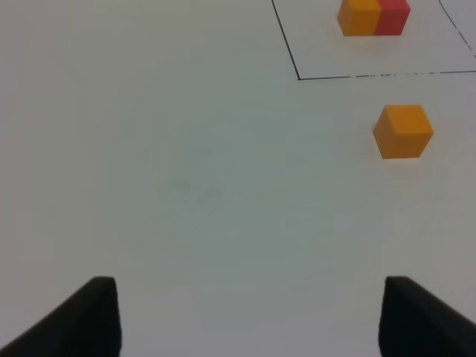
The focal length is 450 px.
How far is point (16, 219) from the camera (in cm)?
40.3
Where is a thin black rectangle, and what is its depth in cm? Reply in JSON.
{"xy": [357, 76], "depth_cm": 56.1}
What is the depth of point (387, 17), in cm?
59.5
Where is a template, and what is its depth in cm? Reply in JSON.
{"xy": [373, 16], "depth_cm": 59.2}
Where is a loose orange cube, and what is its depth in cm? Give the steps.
Location: (401, 132)
Edge pixels: (372, 132), (433, 132)
Apparent size = 433 - 372 = 61 px
Actual size ~ 6.3 cm
Depth = focal length * actual size / apparent size = 450 * 6.3 / 61 = 46.5 cm
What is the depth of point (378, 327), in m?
0.37
